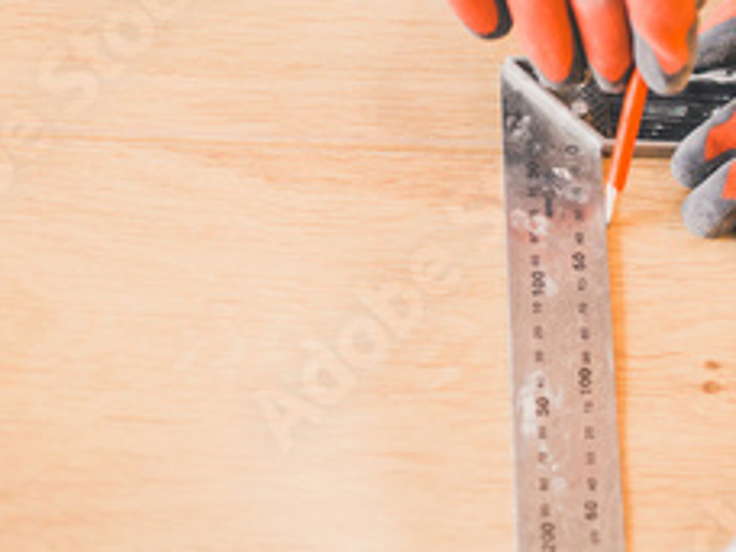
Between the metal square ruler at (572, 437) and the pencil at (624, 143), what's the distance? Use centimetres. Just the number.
12
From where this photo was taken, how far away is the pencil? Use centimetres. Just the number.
51
